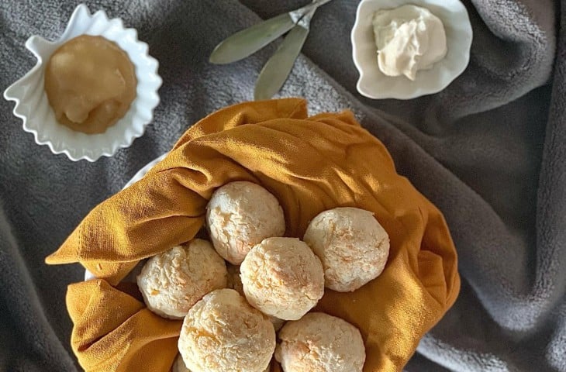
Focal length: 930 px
<question>Let me know the depth of the white scalloped dish at column 44, row 112. Answer in a sentence.</question>
<answer>Seen from the camera, the white scalloped dish at column 44, row 112 lies at a depth of 62.6 cm.</answer>
<question>Let me know the depth of the dulce de leche scoop at column 90, row 84. Answer in a sentence.</question>
<answer>Seen from the camera, the dulce de leche scoop at column 90, row 84 lies at a depth of 61.9 cm.</answer>
<question>Let me know the depth of the cream cheese at column 408, row 40. Answer in a sentence.</question>
<answer>Seen from the camera, the cream cheese at column 408, row 40 lies at a depth of 61.8 cm.</answer>
<question>Let me know the depth of the baked bread ball at column 181, row 278. Answer in a sentence.</question>
<answer>Seen from the camera, the baked bread ball at column 181, row 278 lies at a depth of 52.4 cm.</answer>
<question>How far apart are the cream cheese at column 408, row 40 and the white scalloped dish at column 44, row 112 in real space, point to point? Answer in a sentence.</question>
<answer>In the real scene, the cream cheese at column 408, row 40 and the white scalloped dish at column 44, row 112 are separated by 24.7 cm, point to point.</answer>
<question>Before I go further, how long is the baked bread ball at column 181, row 278? Answer in a sentence.</question>
<answer>The physical length of the baked bread ball at column 181, row 278 comes to roughly 5.0 cm.</answer>
<question>The cream cheese at column 408, row 40 less wide than 7 cm?</question>
<answer>Yep</answer>
<question>To pick up the white scalloped dish at column 44, row 112, how wide is it across? Answer in a sentence.</question>
<answer>To fit around the white scalloped dish at column 44, row 112, the fingers should spread 9.8 cm.</answer>
